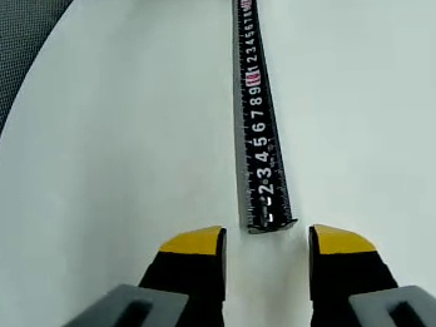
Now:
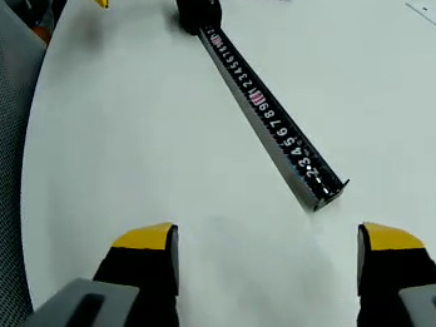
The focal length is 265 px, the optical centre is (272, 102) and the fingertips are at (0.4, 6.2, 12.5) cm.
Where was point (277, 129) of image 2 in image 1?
[255, 122]
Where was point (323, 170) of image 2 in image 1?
[278, 192]
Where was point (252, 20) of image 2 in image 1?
out of view
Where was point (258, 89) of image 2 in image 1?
[259, 68]
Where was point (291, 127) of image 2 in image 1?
[270, 125]
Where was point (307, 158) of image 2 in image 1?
[269, 170]
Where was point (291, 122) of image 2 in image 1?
[272, 119]
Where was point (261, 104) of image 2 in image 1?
[253, 87]
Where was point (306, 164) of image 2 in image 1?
[264, 176]
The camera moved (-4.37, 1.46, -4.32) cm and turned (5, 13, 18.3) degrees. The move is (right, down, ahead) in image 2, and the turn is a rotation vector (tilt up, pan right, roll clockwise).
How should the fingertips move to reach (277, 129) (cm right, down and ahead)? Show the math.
Same point in image 1: (255, 122)
Lens distortion: small
Corrected for the turn = (255, 122) rotated by (-5, -13, -18.3) degrees = (205, 161)
Disparity in x = 205 - 277 = -72 px
Pixels from centre = 205 - 272 = -67 px
Depth = (focal length * move right - pixels from centre * move ahead) / disparity = (265 * (-4.37) - (-67) * (-4.32)) / (-72) = (-1158.05 - 289.44) / (-72) = -1447.49 / (-72) = 20.1 cm
Right of the camera = (x - centre x) * depth / focal length = (277 - 272) * 20.1 / 265 = 0.4 cm
Down from the camera = (y - centre y) * depth / focal length = (129 - 102) * 20.1 / 265 = 2.0 cm
Offset = (right, down, depth) - fingertips = (0.4, 2.0, 20.1) - (0.4, 6.2, 12.5) = (0.0, -4.2, 7.6) cm
Between the fingers? no
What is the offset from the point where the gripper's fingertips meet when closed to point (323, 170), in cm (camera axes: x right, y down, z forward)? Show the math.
Same point in image 1: (278, 192)
Lens distortion: small
Corrected for the turn = (278, 192) rotated by (-5, -13, -18.3) degrees = (251, 222)
Disparity in x = 251 - 323 = -72 px
Pixels from centre = 251 - 272 = -21 px
Depth = (focal length * move right - pixels from centre * move ahead) / disparity = (265 * (-4.37) - (-21) * (-4.32)) / (-72) = (-1158.05 - 90.72) / (-72) = -1248.77 / (-72) = 17.3 cm
Right of the camera ≈ 3.4 cm
Down from the camera ≈ 4.7 cm
Offset = (right, down, depth) - fingertips = (3.4, 4.7, 17.3) - (0.4, 6.2, 12.5) = (3.0, -1.5, 4.8) cm
Between the fingers? no
